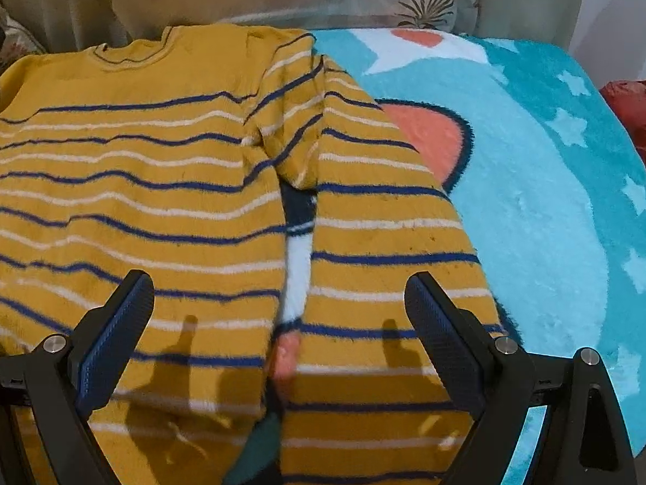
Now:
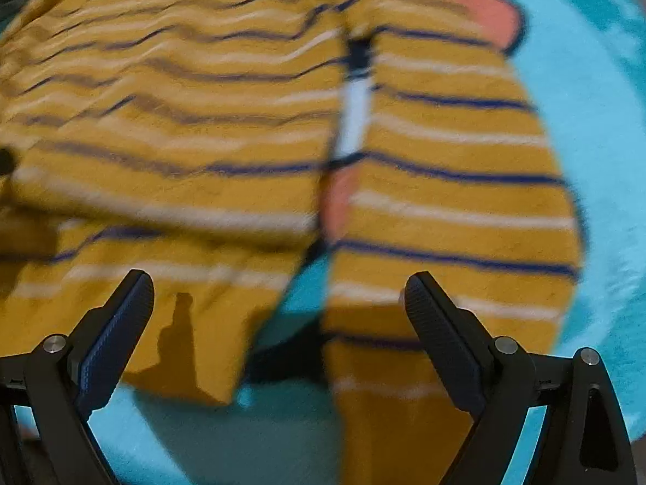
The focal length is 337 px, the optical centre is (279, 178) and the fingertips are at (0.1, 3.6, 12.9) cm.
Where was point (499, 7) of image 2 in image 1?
[440, 125]
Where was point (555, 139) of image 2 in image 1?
[493, 270]
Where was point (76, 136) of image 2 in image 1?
[35, 293]
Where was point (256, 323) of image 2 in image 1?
[222, 472]
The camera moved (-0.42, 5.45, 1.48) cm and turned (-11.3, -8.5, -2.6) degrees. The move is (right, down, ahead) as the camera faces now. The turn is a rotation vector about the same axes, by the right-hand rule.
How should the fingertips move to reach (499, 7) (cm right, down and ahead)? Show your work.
Same point in image 1: (440, 125)
Lens distortion: too large to triangulate
Depth ≈ 20.3 cm
Right of the camera ≈ 17.9 cm
Down from the camera ≈ -13.9 cm
From the fingertips = (right, down, depth) − fingertips = (17.9, -13.9, 20.3) − (0.1, 3.6, 12.9) = (17.8, -17.5, 7.4) cm
Between the fingers? no
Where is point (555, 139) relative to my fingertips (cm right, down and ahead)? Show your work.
Same point in image 1: (493, 270)
Lens distortion: too large to triangulate
Depth ≈ 15.2 cm
Right of the camera ≈ 16.7 cm
Down from the camera ≈ -2.4 cm
From the fingertips = (right, down, depth) − fingertips = (16.7, -2.4, 15.2) − (0.1, 3.6, 12.9) = (16.6, -6.0, 2.3) cm
Between the fingers? no
